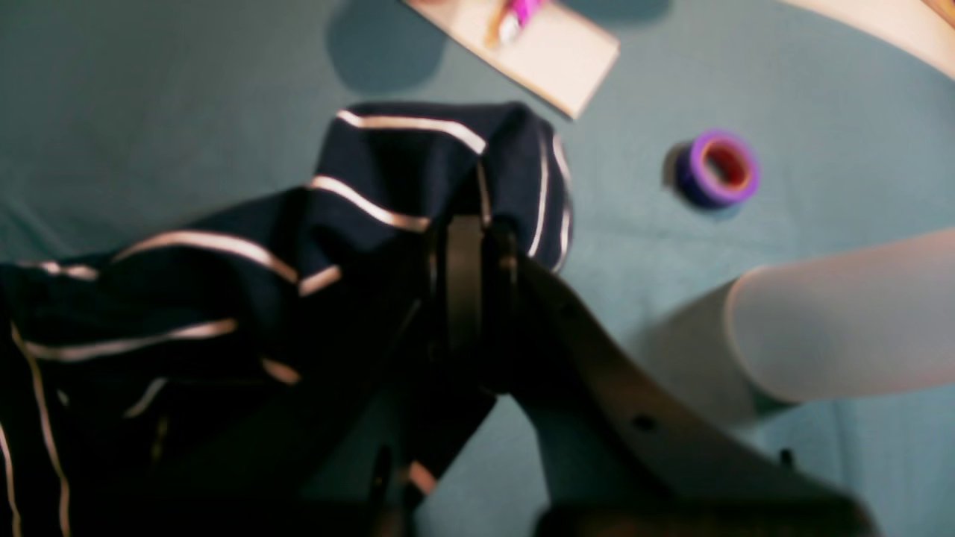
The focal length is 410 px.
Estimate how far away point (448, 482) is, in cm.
18.3
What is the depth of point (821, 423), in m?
0.25
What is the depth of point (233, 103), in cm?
21.0
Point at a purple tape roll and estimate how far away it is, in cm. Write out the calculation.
Position in the image: (718, 166)
Edge pixels: (687, 197), (748, 147)
Apparent size = √((748 - 687)² + (197 - 147)²) = 79 px
Actual size ≈ 5.4 cm
Distance = focal length · actual size / apparent size = 410 · 5.4 / 79 = 28.0 cm
